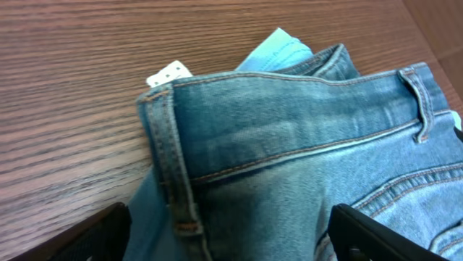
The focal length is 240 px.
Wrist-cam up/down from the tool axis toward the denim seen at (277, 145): up
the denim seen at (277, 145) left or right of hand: right
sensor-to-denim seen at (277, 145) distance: 3 in
